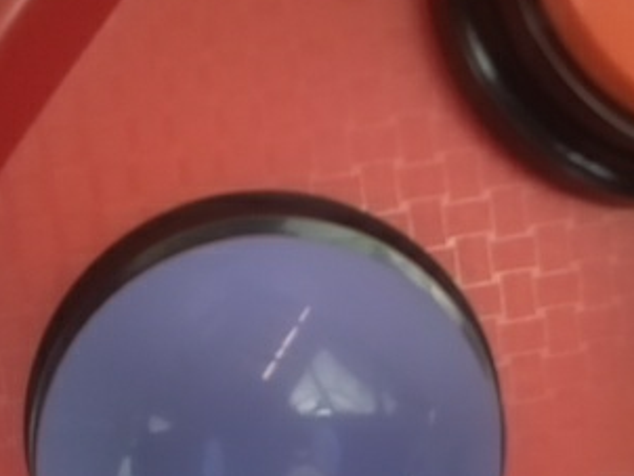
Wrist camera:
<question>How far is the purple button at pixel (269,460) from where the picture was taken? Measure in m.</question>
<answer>Estimated at 0.096 m.</answer>
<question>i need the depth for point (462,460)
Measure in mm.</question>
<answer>Its depth is about 100 mm.</answer>
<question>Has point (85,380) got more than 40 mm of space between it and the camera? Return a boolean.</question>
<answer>True</answer>
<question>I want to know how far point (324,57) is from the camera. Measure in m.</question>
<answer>Depth: 0.135 m.</answer>
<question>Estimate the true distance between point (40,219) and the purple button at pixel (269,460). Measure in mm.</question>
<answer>approx 66 mm</answer>
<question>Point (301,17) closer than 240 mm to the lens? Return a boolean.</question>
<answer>True</answer>
